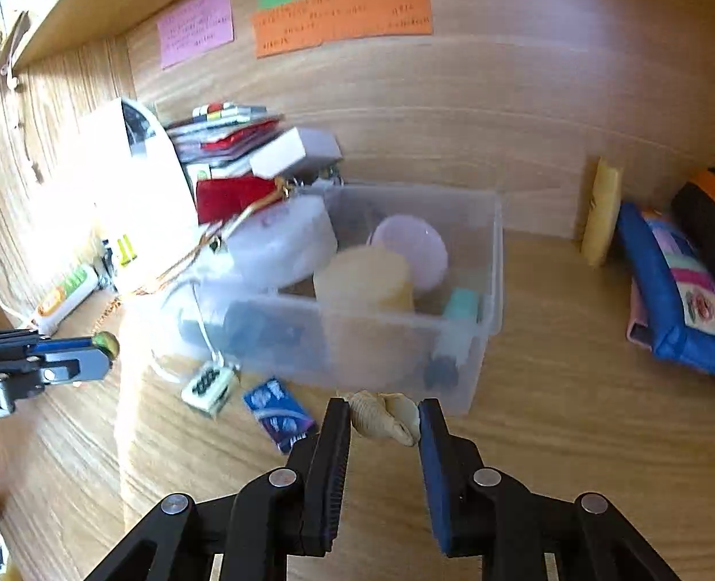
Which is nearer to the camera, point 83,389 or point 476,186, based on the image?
point 83,389

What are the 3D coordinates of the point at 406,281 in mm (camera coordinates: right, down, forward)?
(26, -5, 185)

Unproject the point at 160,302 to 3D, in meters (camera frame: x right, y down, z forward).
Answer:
(-0.137, 0.006, 0.220)

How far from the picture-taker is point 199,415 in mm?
212

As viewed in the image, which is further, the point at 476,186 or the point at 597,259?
the point at 476,186

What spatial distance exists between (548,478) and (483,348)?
0.08 m

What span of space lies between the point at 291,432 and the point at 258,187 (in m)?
0.15

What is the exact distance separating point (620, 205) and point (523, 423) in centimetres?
23.6

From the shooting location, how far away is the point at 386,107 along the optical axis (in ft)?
1.12

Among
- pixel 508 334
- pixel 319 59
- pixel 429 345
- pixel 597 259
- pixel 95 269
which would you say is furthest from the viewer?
pixel 95 269

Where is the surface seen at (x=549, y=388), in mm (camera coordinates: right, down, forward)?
(120, 59, 193)

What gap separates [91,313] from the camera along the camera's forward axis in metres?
0.34

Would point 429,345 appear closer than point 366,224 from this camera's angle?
Yes

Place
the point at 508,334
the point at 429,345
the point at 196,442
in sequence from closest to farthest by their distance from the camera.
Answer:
the point at 429,345
the point at 196,442
the point at 508,334

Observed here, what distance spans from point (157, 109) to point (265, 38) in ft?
0.77

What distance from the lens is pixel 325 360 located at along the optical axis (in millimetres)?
197

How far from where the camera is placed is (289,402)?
0.680ft

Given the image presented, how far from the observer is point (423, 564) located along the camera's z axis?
0.407 ft

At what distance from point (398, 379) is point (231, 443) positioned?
109 mm

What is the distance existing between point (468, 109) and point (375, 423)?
31.4cm

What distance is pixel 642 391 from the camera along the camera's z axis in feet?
0.57

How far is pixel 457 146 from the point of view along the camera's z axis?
0.34 meters

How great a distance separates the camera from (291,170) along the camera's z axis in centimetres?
35.2
